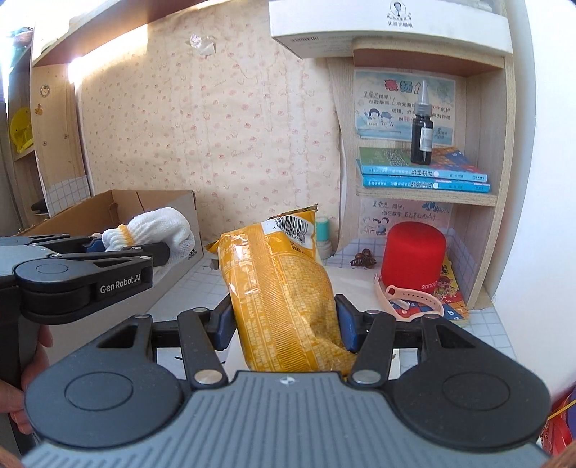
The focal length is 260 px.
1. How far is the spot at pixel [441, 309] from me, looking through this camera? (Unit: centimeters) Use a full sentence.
In this image, the depth of the spot at pixel [441, 309] is roughly 26.1 cm.
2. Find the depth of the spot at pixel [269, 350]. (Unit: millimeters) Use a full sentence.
The estimated depth of the spot at pixel [269, 350] from the camera is 102 mm.
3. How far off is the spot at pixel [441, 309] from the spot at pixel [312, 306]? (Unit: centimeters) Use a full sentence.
Measured in 3D, the distance from the spot at pixel [312, 306] to the spot at pixel [441, 309] is 22.6 cm.
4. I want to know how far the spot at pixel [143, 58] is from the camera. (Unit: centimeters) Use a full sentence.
The depth of the spot at pixel [143, 58] is 36.9 cm.
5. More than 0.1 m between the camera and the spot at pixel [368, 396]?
no
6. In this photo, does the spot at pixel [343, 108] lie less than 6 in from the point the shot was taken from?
no
